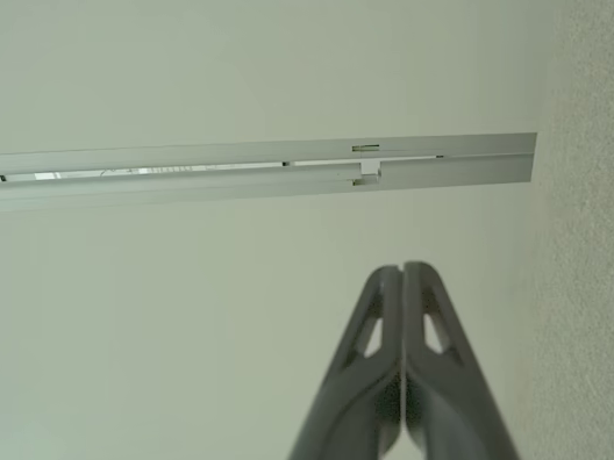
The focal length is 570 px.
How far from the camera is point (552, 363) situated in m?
0.366

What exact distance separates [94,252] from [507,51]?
63.2 cm

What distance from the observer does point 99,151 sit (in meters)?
0.780

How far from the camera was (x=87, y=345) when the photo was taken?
96.9 centimetres

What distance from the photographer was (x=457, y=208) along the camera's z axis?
0.783 meters

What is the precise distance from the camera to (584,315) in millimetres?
306

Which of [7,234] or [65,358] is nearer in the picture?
[7,234]

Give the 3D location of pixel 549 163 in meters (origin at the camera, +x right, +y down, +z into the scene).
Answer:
(0.170, -0.047, 0.384)

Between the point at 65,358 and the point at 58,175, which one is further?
the point at 65,358

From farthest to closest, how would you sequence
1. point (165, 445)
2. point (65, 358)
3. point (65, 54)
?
1. point (165, 445)
2. point (65, 358)
3. point (65, 54)

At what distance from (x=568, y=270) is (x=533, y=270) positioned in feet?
0.271

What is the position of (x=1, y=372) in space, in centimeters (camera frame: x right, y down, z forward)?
(-50.2, 23.8, 101.3)

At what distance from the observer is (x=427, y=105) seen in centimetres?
70.8

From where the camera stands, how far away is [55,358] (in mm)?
990

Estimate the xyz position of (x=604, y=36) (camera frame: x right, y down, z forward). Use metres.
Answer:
(0.153, -0.100, 0.278)

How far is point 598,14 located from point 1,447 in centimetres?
120.9

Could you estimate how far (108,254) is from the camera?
0.872 metres

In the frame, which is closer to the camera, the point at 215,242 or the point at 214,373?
the point at 215,242

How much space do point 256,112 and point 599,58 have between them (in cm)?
50.3

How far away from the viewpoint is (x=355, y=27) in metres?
0.666

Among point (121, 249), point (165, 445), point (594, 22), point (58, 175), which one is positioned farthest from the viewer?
point (165, 445)

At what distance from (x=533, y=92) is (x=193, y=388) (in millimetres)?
726

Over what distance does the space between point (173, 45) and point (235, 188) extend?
0.648 ft
